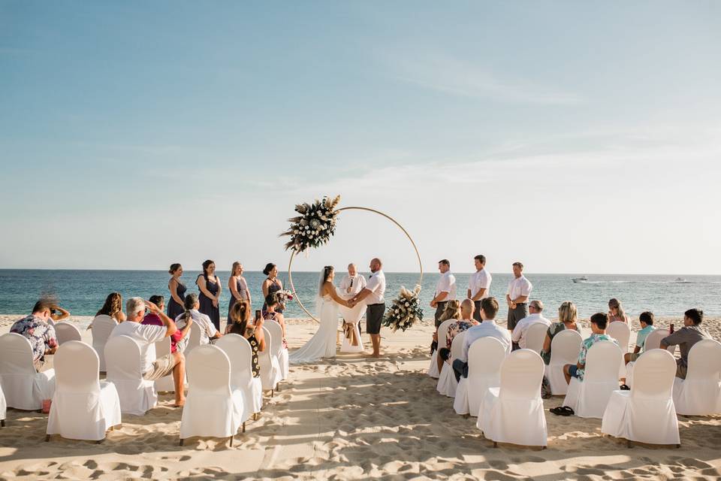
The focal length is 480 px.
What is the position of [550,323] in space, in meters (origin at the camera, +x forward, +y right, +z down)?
(7.16, 2.85, 1.25)

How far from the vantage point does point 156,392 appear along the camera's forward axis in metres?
6.23

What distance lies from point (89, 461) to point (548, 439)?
4.36 metres

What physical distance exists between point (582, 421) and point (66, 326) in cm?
694

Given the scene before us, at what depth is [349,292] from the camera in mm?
9836

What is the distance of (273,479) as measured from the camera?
153 inches

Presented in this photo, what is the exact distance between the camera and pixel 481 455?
4.45 m

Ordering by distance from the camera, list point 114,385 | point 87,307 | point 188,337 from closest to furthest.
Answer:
point 114,385 < point 188,337 < point 87,307

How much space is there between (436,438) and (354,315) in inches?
195

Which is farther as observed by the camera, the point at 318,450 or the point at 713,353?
the point at 713,353

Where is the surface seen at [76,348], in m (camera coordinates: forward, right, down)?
(4.54, -2.70, 1.02)

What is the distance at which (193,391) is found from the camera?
15.1 feet

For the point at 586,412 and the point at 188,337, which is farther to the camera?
the point at 188,337

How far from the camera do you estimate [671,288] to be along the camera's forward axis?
6219 cm

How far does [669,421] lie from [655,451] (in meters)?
0.33

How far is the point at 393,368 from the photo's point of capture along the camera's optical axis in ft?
27.9

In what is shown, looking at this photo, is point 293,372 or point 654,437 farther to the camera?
point 293,372

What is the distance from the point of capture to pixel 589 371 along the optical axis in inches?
222

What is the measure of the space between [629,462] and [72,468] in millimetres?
4862

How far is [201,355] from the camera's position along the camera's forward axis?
4.47 meters

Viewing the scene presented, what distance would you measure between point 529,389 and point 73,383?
14.5 ft

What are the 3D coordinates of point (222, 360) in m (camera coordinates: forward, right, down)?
(4.48, -1.30, 1.13)

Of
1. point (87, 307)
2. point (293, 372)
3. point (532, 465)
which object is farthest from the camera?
point (87, 307)
